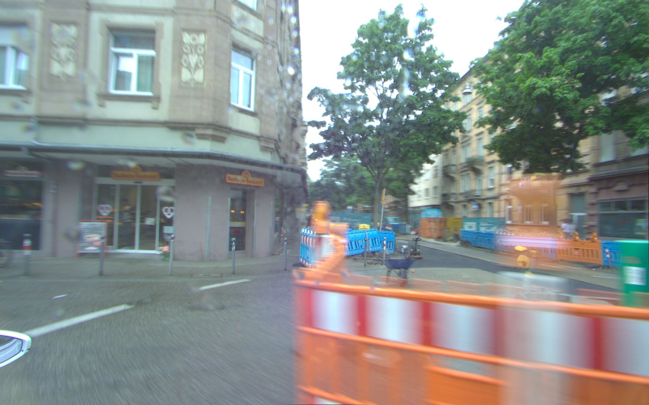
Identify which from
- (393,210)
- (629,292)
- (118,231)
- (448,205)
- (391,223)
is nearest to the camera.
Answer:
(629,292)

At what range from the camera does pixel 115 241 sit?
1100cm

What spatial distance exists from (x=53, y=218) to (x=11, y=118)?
3356 millimetres

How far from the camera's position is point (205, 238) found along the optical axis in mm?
10504

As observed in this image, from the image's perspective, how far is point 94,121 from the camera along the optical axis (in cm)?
1050

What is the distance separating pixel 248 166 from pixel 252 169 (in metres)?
0.68

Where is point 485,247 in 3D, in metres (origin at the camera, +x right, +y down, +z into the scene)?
(10.24, 2.35, 21.11)

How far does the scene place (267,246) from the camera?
1227cm

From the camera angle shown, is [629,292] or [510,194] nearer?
[629,292]

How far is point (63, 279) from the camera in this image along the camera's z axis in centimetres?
747

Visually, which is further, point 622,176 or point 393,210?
point 393,210

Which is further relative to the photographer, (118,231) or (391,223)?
(391,223)

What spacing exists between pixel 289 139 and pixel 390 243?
9189mm

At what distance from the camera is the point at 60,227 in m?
10.3

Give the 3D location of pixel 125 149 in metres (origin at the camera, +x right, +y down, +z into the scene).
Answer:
(-6.33, -1.83, 10.54)

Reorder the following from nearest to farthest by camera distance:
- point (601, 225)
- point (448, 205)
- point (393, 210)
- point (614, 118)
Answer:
point (614, 118) < point (601, 225) < point (448, 205) < point (393, 210)

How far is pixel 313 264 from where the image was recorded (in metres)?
9.11

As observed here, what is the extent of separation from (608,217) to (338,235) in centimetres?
2291

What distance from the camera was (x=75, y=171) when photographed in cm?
1037

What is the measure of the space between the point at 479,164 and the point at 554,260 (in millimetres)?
21578

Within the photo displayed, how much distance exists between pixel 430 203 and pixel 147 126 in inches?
1808

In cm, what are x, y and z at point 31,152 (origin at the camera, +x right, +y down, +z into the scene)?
(-817, -150, 924)

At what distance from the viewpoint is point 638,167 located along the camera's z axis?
18.7 metres
